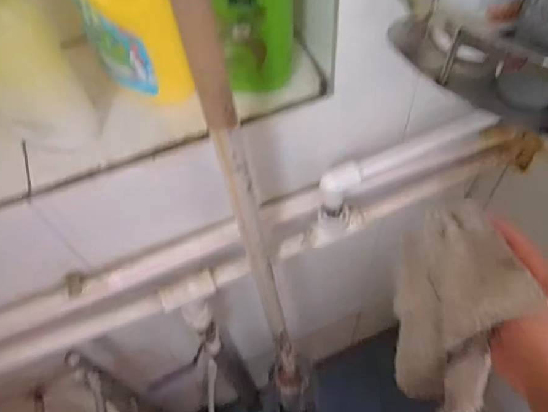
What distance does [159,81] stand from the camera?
0.42m

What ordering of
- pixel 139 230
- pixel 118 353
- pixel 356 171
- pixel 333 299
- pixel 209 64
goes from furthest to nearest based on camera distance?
1. pixel 333 299
2. pixel 118 353
3. pixel 139 230
4. pixel 356 171
5. pixel 209 64

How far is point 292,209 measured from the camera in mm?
565

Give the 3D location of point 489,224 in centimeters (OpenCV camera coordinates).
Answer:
(16.7, 1.4, 36.0)

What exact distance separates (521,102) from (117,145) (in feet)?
1.17

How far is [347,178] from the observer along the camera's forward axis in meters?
0.52

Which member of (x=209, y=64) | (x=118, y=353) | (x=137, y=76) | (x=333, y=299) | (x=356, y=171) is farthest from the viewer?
(x=333, y=299)

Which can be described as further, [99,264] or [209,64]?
[99,264]

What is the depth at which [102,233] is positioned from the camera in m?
0.53

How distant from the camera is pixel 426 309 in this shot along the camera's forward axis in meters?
0.38

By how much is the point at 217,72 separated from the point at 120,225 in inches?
11.52

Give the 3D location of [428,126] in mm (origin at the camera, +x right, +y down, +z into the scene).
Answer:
(185, -95, 553)

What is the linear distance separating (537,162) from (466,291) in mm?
358

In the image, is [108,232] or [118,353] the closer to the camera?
[108,232]

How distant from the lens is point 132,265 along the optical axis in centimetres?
54.2

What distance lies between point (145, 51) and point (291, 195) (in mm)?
240

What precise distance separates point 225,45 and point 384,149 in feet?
0.82

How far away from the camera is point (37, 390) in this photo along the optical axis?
0.64m

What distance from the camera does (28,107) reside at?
387mm

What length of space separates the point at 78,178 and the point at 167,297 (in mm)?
196

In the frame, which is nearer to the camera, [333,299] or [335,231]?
[335,231]

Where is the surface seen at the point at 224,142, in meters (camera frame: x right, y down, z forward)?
(-0.039, -0.050, 0.362)

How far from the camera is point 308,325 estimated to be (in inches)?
36.73
